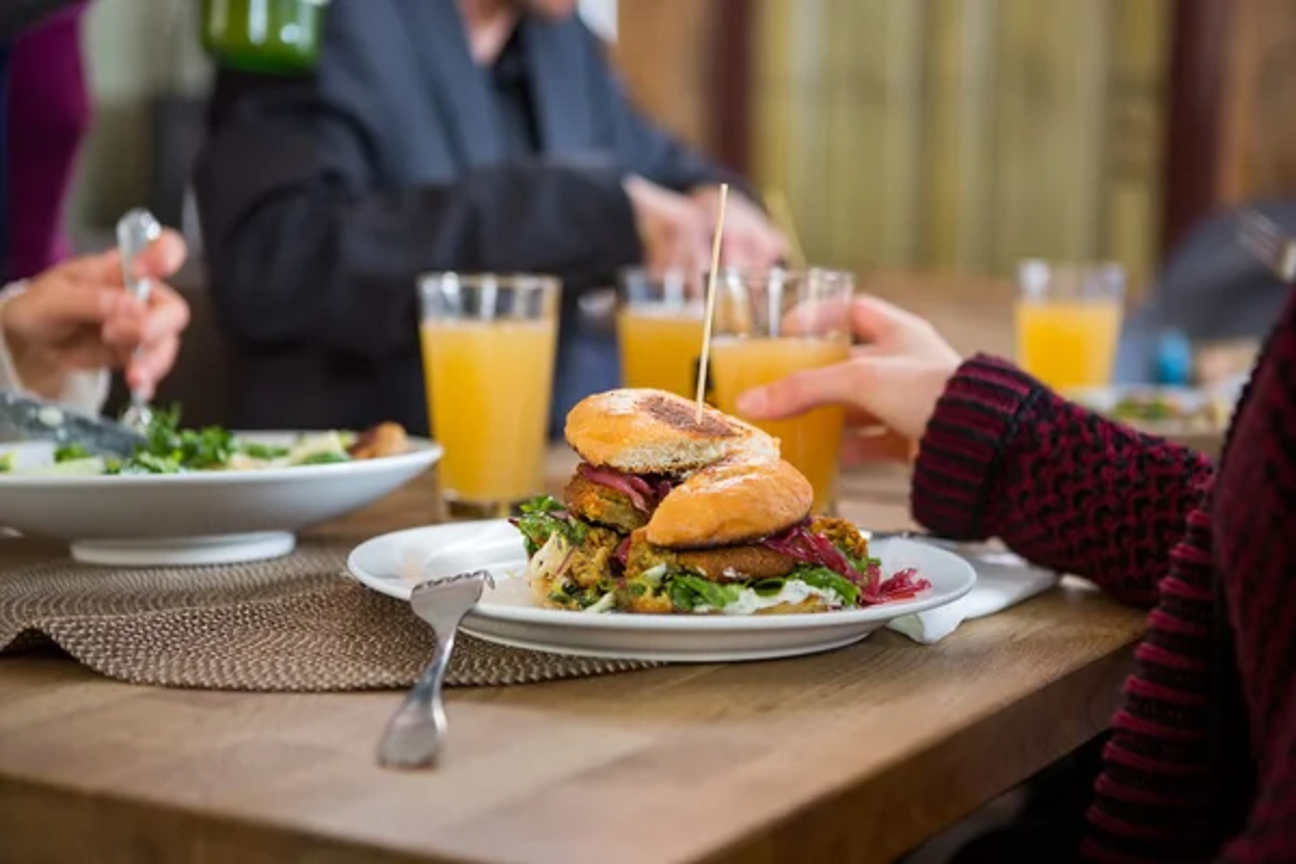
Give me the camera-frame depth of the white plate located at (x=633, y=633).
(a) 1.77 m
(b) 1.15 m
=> (b) 1.15 m
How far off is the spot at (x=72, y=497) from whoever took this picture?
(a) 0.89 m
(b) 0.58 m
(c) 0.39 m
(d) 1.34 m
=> (d) 1.34 m
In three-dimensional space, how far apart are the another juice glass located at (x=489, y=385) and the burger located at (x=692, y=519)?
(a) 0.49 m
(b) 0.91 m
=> (a) 0.49 m
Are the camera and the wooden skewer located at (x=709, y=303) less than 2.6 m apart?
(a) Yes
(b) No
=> (a) Yes
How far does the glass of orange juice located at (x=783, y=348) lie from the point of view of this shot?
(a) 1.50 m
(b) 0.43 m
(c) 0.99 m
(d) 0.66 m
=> (a) 1.50 m
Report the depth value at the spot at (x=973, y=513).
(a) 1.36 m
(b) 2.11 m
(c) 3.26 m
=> (a) 1.36 m
